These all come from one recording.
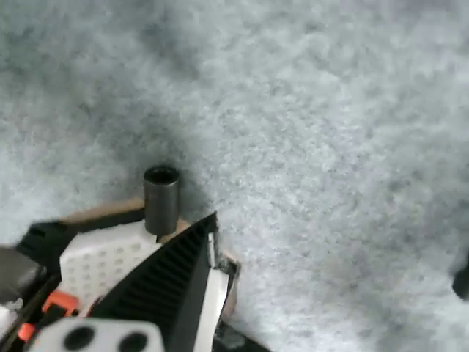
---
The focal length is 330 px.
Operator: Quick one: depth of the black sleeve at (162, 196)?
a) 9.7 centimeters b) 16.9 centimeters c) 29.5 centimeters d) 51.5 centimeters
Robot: b) 16.9 centimeters
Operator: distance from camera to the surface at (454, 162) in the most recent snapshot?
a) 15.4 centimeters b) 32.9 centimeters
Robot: a) 15.4 centimeters
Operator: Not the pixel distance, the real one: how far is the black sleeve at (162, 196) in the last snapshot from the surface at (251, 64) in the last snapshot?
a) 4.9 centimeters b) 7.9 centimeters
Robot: b) 7.9 centimeters
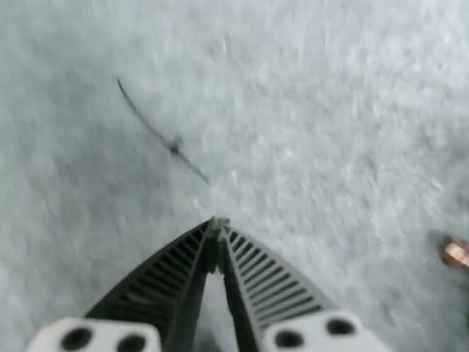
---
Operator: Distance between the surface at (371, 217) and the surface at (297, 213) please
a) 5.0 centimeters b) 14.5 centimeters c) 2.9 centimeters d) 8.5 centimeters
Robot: a) 5.0 centimeters
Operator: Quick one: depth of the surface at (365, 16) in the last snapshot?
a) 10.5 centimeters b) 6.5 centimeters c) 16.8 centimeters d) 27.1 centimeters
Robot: d) 27.1 centimeters
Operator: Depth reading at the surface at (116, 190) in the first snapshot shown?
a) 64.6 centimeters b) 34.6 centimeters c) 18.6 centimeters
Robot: c) 18.6 centimeters
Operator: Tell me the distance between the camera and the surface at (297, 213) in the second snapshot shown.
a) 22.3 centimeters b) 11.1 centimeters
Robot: a) 22.3 centimeters
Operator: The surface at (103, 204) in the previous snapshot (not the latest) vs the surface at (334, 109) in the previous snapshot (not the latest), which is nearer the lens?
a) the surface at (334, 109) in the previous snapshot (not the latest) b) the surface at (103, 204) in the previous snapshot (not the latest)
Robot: a) the surface at (334, 109) in the previous snapshot (not the latest)
